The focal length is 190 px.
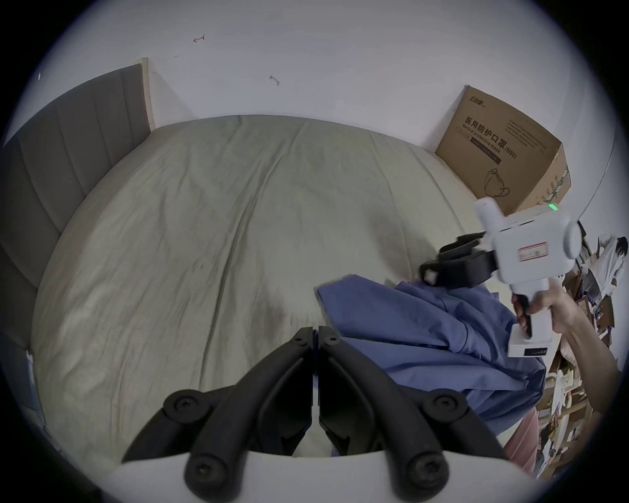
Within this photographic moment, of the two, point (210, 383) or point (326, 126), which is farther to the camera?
point (326, 126)

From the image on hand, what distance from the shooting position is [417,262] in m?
0.282

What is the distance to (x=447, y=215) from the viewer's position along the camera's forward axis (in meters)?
0.404

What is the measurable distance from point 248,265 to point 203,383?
0.494 feet

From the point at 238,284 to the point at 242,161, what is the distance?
11.80 inches

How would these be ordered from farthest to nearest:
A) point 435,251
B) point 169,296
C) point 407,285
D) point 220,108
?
point 220,108 → point 435,251 → point 407,285 → point 169,296

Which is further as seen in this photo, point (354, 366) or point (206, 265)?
point (206, 265)

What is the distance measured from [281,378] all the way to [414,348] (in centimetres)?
19.9

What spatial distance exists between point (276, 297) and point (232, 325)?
0.059m

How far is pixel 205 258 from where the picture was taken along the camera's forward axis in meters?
0.218

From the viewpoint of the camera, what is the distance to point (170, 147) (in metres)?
0.393

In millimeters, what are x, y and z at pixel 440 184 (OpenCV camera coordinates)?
(437, -236, 526)

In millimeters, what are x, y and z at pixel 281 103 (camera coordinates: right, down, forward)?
(-138, -628, 614)

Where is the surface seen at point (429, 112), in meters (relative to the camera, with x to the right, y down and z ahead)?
(0.587, -0.716, 0.654)

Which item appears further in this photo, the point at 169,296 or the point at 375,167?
the point at 375,167

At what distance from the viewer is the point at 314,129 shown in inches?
22.61

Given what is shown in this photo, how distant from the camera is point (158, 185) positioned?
0.937 ft

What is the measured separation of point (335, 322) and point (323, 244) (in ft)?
0.369

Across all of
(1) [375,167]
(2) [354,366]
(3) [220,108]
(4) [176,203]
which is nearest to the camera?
(2) [354,366]

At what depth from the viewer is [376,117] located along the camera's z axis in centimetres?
69.8

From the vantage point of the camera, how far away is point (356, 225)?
0.304 metres

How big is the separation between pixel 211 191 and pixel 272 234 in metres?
0.156

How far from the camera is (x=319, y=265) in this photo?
0.803 ft
